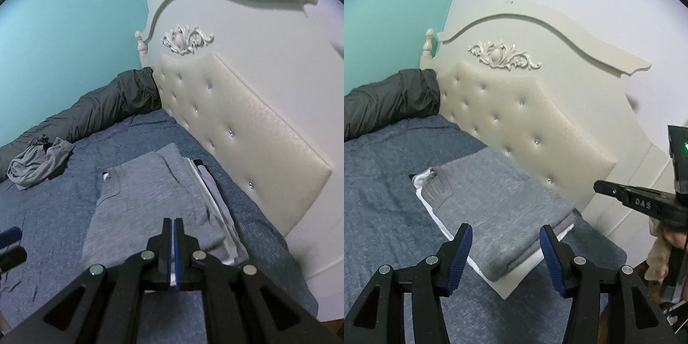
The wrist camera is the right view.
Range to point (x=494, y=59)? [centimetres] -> Looks like 51.3 centimetres.
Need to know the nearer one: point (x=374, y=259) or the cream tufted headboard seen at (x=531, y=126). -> Pretty sure it's point (x=374, y=259).
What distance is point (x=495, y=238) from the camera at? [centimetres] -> 23.4 centimetres or so.
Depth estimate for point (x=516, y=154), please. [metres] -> The depth is 0.596 metres.
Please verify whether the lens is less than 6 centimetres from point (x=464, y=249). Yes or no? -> No
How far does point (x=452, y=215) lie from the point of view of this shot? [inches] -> Roughly 11.2 inches from the viewpoint.
